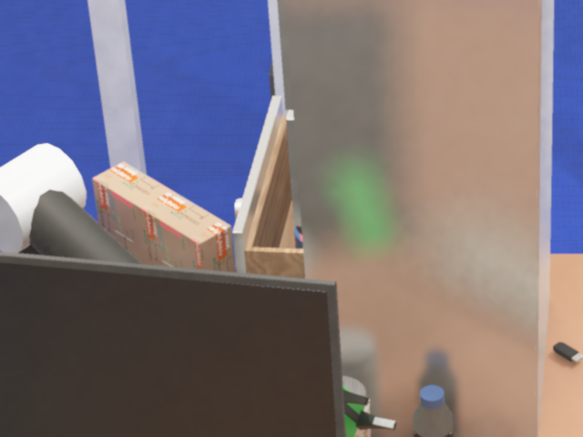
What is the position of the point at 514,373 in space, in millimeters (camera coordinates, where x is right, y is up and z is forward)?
(276, -192, 2529)

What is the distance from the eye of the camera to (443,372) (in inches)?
100.22

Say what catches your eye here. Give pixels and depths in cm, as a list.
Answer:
- plug [567, 351]: 275.8 cm

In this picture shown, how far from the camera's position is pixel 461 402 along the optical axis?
101.18 inches

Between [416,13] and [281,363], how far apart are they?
41.5 cm

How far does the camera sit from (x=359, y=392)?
252.6cm

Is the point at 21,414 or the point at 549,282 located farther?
the point at 549,282

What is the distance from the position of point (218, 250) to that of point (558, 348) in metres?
0.52

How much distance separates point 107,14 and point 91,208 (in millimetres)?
538

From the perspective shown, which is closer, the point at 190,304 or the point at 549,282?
the point at 190,304

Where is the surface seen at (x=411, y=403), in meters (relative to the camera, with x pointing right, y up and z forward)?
(0.152, -0.234, 2.583)

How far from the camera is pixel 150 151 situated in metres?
4.87

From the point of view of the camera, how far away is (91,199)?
4.72 m

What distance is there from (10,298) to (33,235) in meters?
0.33

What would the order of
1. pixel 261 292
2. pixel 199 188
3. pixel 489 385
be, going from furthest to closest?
1. pixel 199 188
2. pixel 489 385
3. pixel 261 292

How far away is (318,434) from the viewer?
7.332 feet

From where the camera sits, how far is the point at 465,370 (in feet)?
8.33

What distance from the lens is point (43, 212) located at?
2535 millimetres
